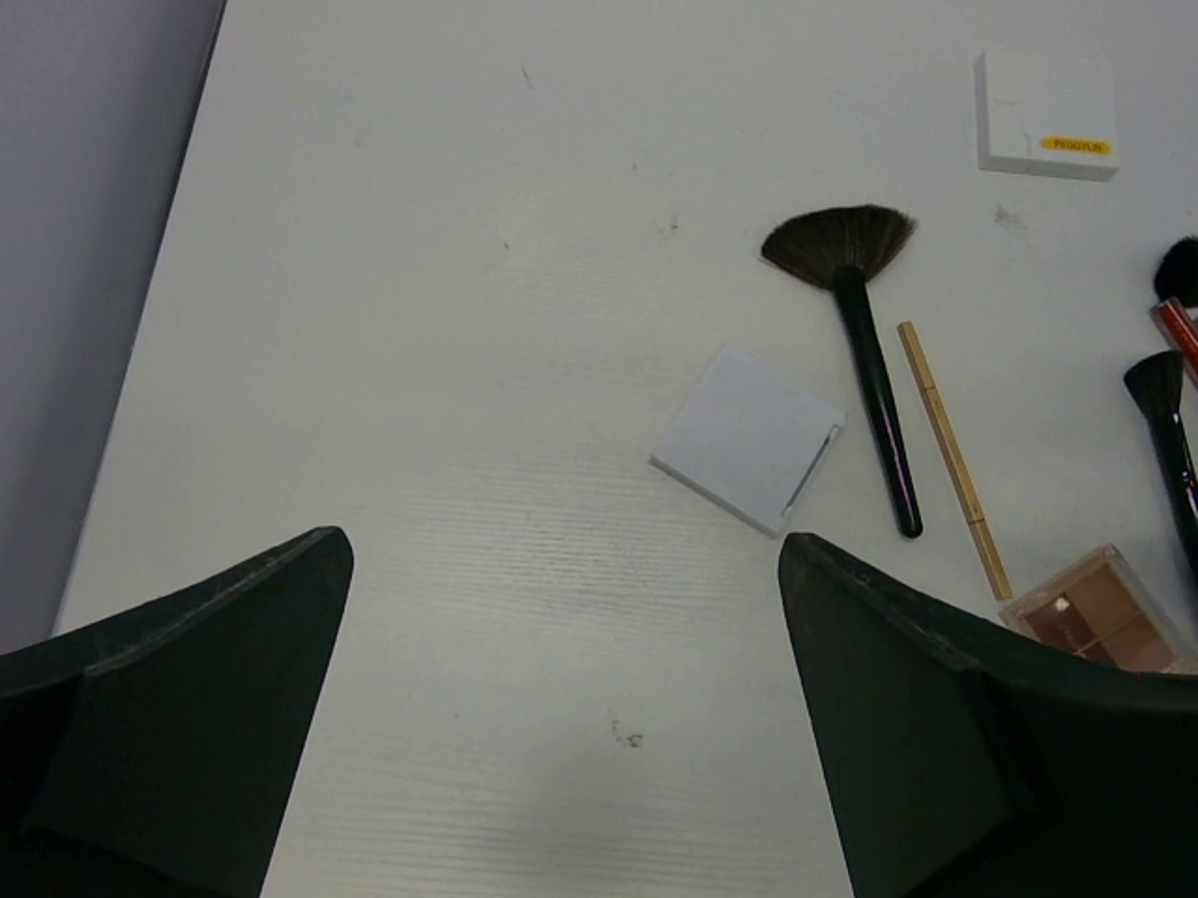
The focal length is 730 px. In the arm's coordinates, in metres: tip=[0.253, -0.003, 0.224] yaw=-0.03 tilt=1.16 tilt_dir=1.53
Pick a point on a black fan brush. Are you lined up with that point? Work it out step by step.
Black fan brush: at (852, 318)
Going straight down, the gripper lands at: (572, 619)
Offset right in the picture ≈ 0.146 m
Offset up in the picture ≈ 0.156 m
Picture right, in the arm's axes = (cos(yaw), sin(yaw)) = (cos(-0.03), sin(-0.03)) = (1.000, -0.030)
Picture up, in the arm's axes = (-sin(yaw), cos(yaw)) = (0.030, 1.000)
Move = offset right * picture right + offset up * picture up = 0.146 * (1.000, -0.030) + 0.156 * (0.030, 1.000) = (0.151, 0.152) m
Target = tip + move = (0.253, -0.003) + (0.151, 0.152) = (0.404, 0.149) m
Distance to move = sqrt(0.151^2 + 0.152^2) = 0.214 m
Lined up (within 0.02 m)? 0.214 >= 0.02, so no
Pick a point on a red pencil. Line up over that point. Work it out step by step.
Red pencil: at (1178, 335)
Going straight down, the gripper lands at: (572, 619)
Offset right in the picture ≈ 0.325 m
Offset up in the picture ≈ 0.151 m
Picture right, in the arm's axes = (cos(yaw), sin(yaw)) = (cos(-0.03), sin(-0.03)) = (1.000, -0.030)
Picture up, in the arm's axes = (-sin(yaw), cos(yaw)) = (0.030, 1.000)
Move = offset right * picture right + offset up * picture up = 0.325 * (1.000, -0.030) + 0.151 * (0.030, 1.000) = (0.330, 0.141) m
Target = tip + move = (0.253, -0.003) + (0.330, 0.141) = (0.583, 0.138) m
Distance to move = sqrt(0.330^2 + 0.141^2) = 0.359 m
Already lined up (within 0.02 m)? 0.359 >= 0.02, so no
